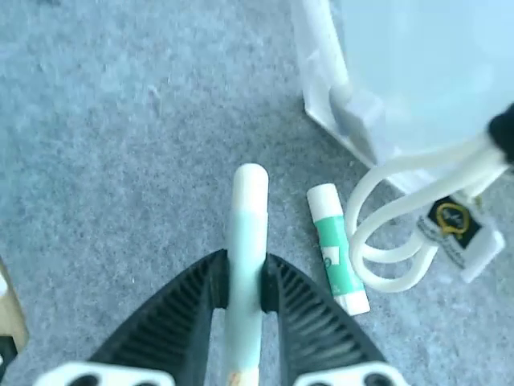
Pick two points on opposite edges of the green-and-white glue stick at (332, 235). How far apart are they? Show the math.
Real size ≈ 8.2 cm
Edges: (318, 185), (354, 314)
Apparent size = sqrt((354 - 318)^2 + (314 - 185)^2) = 134 px
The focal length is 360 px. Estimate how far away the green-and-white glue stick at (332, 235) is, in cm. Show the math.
Depth = focal length * real size / apparent size = 360 * 8.2 / 134 = 22.0 cm
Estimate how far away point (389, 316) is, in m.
0.23
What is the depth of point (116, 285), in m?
0.21
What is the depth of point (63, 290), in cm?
20.4
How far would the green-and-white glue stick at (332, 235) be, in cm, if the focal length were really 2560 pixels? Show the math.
Depth = focal length * real size / apparent size = 2560 * 8.2 / 134 = 156.7 cm
